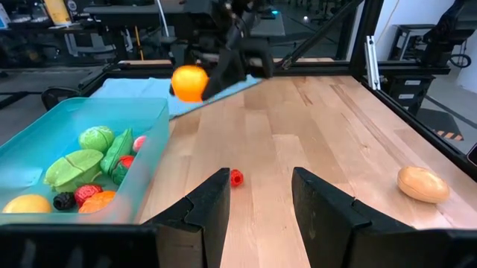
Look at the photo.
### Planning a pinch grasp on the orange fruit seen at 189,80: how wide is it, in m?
0.048 meters

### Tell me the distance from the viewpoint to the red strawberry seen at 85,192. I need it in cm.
28.9 centimeters

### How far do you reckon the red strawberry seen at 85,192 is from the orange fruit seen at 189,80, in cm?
18.8 centimeters

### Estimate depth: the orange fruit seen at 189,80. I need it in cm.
31.9 centimeters

